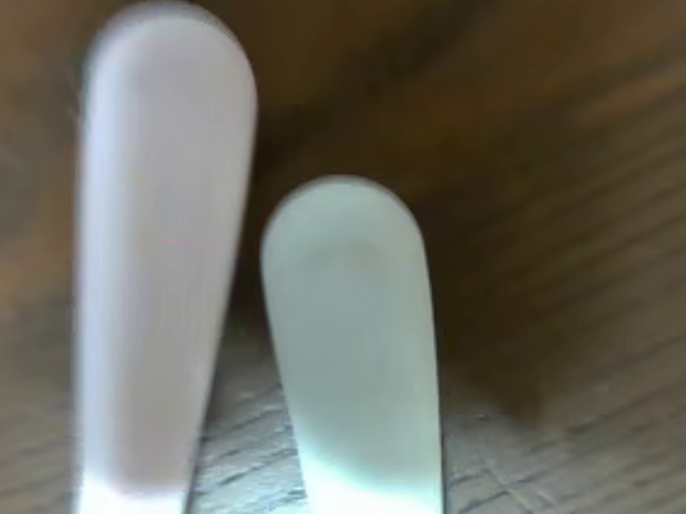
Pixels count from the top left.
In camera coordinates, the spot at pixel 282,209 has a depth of 4.3 inches.
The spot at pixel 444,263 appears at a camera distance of 4.4 inches.
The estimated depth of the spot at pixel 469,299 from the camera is 4.4 inches.
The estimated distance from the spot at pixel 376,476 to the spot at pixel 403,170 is 1.8 inches.
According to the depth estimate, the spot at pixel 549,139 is 4.2 inches from the camera.
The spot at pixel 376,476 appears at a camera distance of 4.5 inches.
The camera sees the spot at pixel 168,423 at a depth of 4.6 inches.
